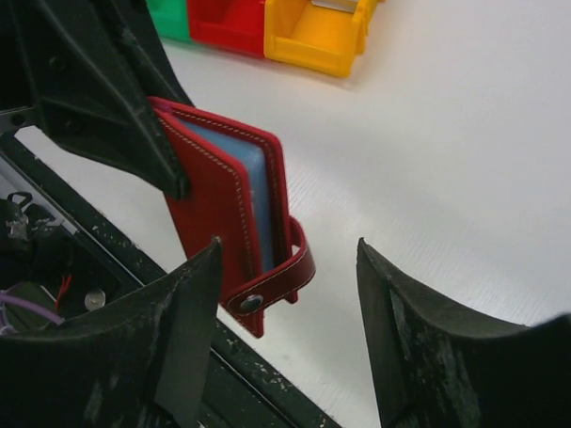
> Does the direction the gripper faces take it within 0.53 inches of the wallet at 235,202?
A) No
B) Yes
A
